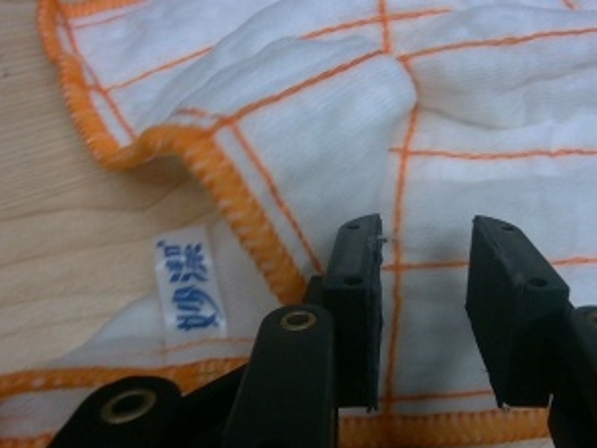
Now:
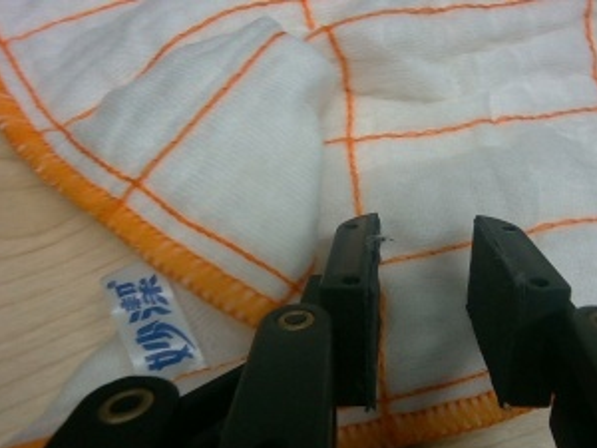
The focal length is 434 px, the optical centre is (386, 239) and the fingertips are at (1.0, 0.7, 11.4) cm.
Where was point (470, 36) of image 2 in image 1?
[551, 68]
